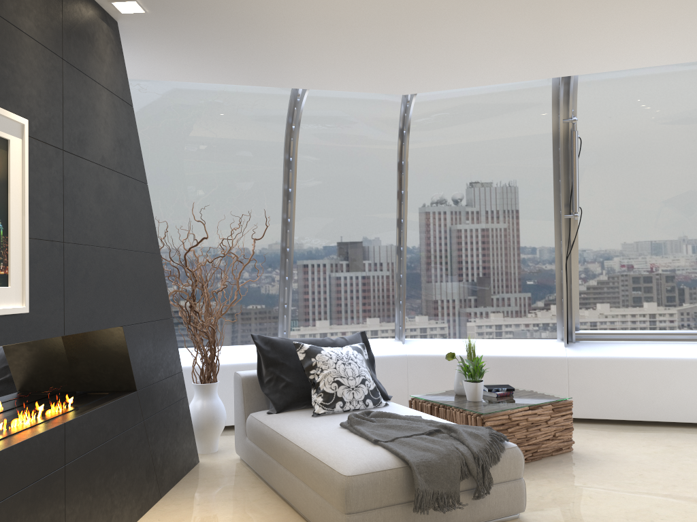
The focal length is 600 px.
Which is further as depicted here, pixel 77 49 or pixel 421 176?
pixel 421 176

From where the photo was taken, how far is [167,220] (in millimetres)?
5740

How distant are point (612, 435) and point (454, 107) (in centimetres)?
330

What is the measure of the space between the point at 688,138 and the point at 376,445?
4149 mm

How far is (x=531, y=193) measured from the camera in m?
5.93

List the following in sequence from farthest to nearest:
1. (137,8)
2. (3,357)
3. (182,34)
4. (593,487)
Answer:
(593,487)
(182,34)
(137,8)
(3,357)

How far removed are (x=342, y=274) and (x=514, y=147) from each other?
214 centimetres

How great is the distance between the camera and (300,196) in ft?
19.7

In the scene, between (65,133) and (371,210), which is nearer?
(65,133)

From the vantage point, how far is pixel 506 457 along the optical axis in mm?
3423

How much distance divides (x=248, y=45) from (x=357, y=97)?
1990 mm

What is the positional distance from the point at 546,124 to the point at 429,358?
8.35 feet

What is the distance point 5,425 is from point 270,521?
157 cm

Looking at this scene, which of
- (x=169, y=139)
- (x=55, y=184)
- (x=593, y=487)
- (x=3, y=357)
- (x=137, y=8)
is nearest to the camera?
(x=55, y=184)

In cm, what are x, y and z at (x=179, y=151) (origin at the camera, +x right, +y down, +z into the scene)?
(-157, -102, 561)

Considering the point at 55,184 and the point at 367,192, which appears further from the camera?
the point at 367,192

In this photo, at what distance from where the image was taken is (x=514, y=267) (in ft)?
20.2

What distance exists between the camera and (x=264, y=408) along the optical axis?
183 inches

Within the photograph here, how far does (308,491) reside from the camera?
3.40 meters

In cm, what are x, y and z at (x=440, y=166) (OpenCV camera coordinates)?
(93, -96, 611)

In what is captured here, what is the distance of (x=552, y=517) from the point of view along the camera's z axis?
11.4ft

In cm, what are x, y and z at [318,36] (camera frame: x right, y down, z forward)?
(-18, -139, 372)

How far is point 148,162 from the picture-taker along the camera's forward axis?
5.56 meters
